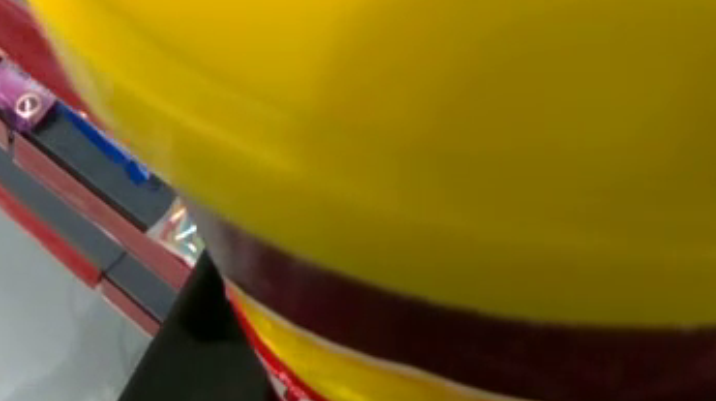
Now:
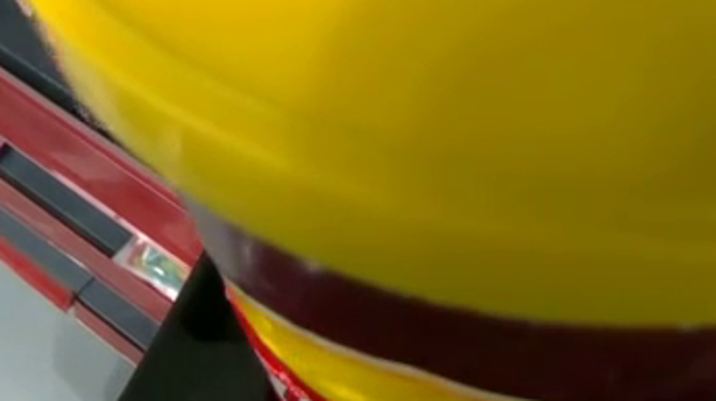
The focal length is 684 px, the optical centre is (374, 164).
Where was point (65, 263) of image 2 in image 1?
[96, 239]
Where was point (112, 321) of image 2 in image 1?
[138, 299]
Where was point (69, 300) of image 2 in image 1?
[96, 277]
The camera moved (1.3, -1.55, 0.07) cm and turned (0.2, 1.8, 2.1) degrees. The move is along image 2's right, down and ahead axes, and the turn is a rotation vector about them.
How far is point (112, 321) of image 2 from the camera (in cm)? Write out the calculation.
Match in image 1: (138, 299)
Lens distortion: small
Without the rotation = (138, 299) rotated by (-0.2, -1.8, -2.1) degrees = (119, 312)
Shift in y = 312 - 321 = -9 px, too small to triangulate
Depth by eye ≈ 113.4 cm
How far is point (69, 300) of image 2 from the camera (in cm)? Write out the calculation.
Match in image 1: (96, 277)
Lens distortion: small
Without the rotation = (96, 277) rotated by (-0.2, -1.8, -2.1) degrees = (75, 292)
Shift in y = 292 - 300 = -8 px, too small to triangulate
Depth by eye ≈ 115.4 cm
